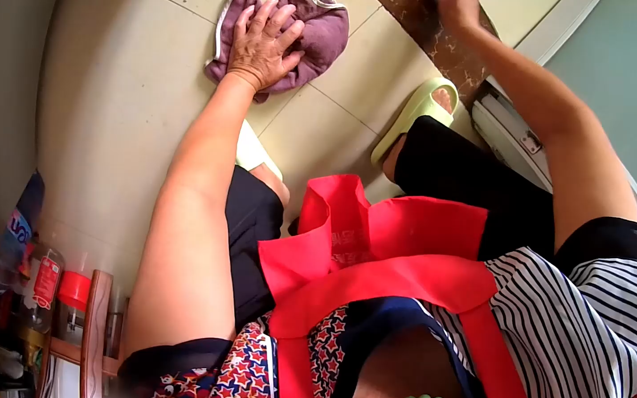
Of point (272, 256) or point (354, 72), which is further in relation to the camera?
point (354, 72)

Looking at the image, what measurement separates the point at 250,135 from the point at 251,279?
11.83 inches

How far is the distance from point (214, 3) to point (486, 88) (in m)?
0.597

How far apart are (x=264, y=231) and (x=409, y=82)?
1.304 feet

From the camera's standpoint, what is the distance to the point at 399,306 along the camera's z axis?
146 millimetres

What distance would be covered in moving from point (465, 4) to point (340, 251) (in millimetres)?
453

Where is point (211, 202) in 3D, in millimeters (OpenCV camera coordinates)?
(-108, 4, 264)

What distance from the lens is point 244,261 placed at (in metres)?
0.340

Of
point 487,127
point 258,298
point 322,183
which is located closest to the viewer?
point 258,298

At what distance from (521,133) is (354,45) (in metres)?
0.377

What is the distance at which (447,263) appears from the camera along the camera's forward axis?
232 mm

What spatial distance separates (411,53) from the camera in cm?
43.9

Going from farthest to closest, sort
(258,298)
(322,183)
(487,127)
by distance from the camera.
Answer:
(487,127), (322,183), (258,298)

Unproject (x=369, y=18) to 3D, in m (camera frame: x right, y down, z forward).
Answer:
(0.087, -0.301, 0.382)

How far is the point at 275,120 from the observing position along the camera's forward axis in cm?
52.9

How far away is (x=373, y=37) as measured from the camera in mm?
408

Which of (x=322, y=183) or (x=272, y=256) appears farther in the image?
(x=322, y=183)

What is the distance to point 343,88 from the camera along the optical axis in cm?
48.9

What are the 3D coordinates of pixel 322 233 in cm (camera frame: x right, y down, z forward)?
(0.5, 4.1, 33.0)

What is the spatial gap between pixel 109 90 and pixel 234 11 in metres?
0.302

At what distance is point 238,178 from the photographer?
449 mm

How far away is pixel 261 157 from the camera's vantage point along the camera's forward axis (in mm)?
533
